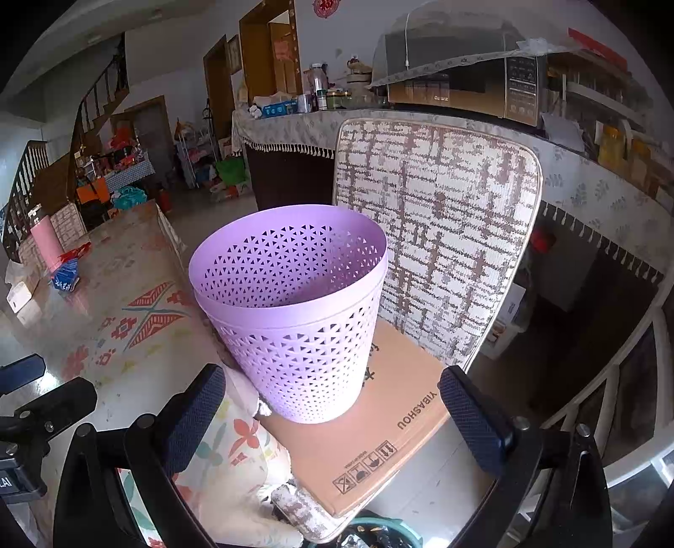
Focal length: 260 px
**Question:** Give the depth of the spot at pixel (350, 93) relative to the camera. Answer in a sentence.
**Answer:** The distance from the camera to the spot at pixel (350, 93) is 914 mm.

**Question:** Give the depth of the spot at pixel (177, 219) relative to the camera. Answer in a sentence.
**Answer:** The distance from the camera to the spot at pixel (177, 219) is 2531 mm.

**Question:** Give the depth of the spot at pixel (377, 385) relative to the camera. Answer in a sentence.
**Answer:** The distance from the camera to the spot at pixel (377, 385) is 399 mm.

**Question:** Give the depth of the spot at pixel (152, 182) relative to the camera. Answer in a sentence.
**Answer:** The distance from the camera to the spot at pixel (152, 182) is 2338 mm.

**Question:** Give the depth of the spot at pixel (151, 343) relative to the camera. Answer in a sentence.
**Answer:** The distance from the camera to the spot at pixel (151, 343) is 192 mm.

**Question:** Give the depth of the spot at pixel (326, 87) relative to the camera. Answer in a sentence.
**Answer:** The distance from the camera to the spot at pixel (326, 87) is 923 mm.

